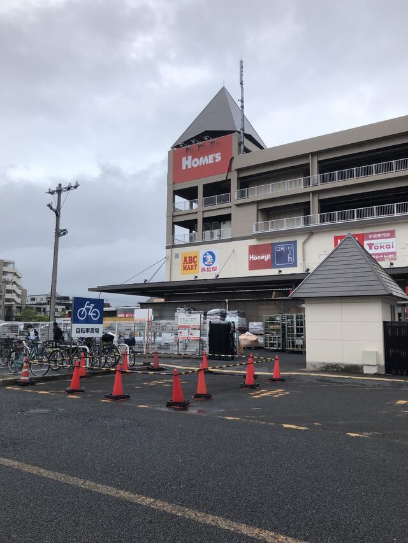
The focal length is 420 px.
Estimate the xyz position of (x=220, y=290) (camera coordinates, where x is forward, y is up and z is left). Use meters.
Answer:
(45.75, -2.11, -1.86)

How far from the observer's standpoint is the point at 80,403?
946 centimetres

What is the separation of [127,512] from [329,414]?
5601 mm

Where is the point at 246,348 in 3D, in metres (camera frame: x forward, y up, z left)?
(29.20, -5.43, -2.98)

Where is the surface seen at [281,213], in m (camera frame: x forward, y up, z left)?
(46.25, 6.46, -8.63)

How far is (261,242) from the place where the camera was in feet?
142

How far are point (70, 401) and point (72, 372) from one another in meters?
5.59

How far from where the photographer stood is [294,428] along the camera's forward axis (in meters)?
7.07

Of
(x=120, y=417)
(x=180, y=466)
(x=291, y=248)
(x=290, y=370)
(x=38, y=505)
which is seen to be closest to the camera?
(x=38, y=505)

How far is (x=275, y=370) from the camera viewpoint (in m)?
13.4

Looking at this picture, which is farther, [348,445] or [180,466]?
[348,445]

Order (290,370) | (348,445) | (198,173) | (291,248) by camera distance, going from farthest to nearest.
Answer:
(198,173) > (291,248) > (290,370) > (348,445)

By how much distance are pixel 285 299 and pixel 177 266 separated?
19.1m

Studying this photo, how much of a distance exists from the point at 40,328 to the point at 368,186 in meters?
30.8

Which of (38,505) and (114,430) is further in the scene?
(114,430)

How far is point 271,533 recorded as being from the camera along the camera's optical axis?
134 inches

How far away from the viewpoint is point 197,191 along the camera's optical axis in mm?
49625

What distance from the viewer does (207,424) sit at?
7.43 m

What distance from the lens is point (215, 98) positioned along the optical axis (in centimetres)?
5441

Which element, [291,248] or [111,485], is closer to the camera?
[111,485]

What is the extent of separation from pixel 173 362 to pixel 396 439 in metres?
14.9

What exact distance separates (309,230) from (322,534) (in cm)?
3792

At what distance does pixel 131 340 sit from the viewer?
19.2 metres
